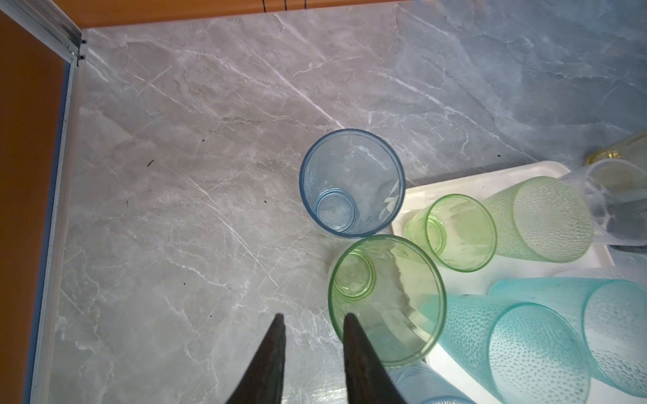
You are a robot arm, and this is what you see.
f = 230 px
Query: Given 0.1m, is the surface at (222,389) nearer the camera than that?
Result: No.
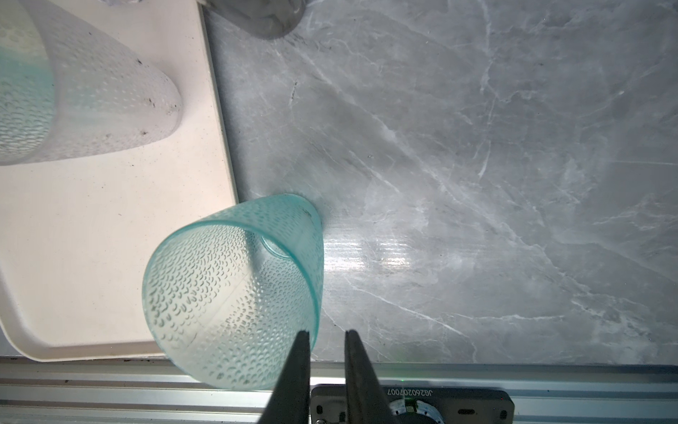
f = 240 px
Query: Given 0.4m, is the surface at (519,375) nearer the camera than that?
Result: Yes.
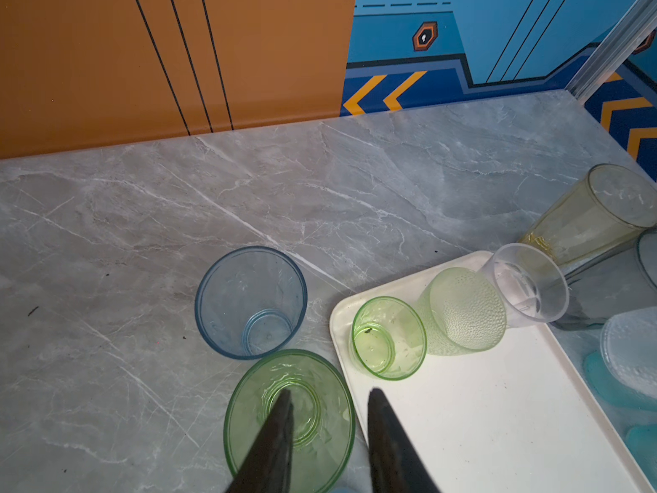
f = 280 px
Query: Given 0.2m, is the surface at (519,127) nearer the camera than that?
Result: No.
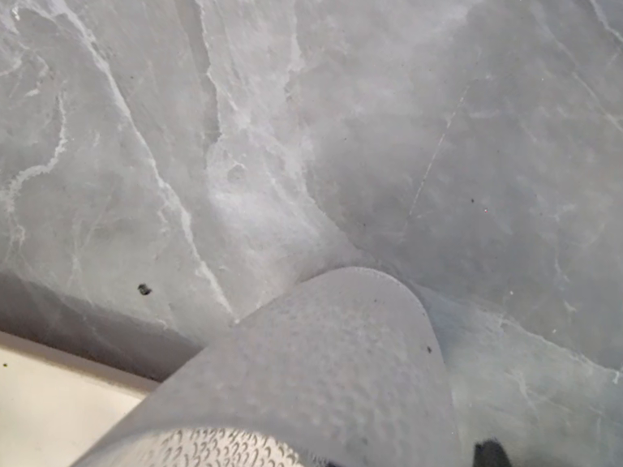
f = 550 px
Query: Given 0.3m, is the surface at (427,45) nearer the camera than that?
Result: Yes.
